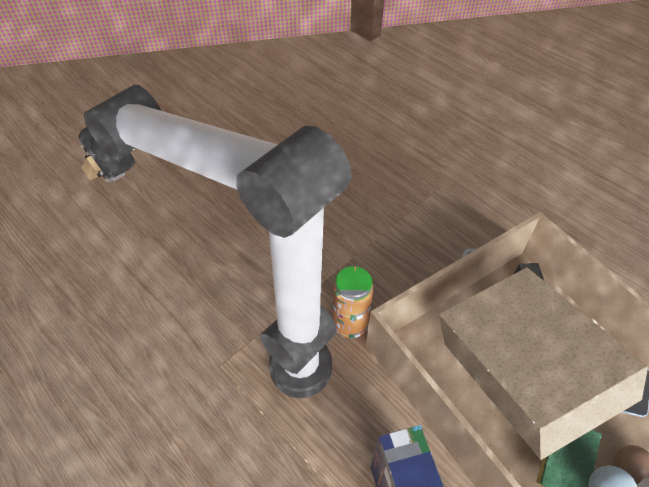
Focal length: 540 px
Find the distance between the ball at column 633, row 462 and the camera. ~803 mm
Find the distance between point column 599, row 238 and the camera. ~2036 mm
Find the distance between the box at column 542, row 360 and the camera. ~736 mm
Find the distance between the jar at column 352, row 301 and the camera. ~886 mm
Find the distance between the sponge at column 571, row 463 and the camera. ~795 mm
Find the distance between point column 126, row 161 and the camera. ~956 mm
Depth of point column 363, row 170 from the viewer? ~2252 mm
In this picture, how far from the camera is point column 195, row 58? ~2739 mm
